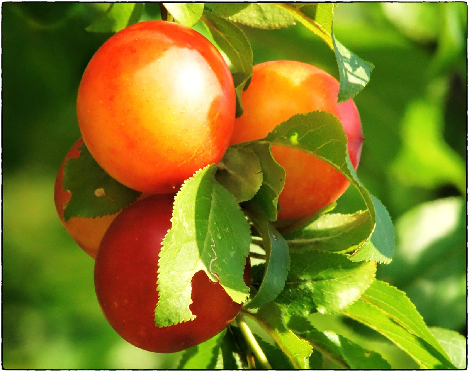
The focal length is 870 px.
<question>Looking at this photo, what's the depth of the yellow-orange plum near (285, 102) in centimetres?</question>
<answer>17.6</answer>
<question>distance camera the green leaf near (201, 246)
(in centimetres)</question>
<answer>15.5</answer>
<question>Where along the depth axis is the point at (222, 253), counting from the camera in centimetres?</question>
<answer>15.7</answer>
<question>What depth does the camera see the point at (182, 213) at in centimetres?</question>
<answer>15.4</answer>
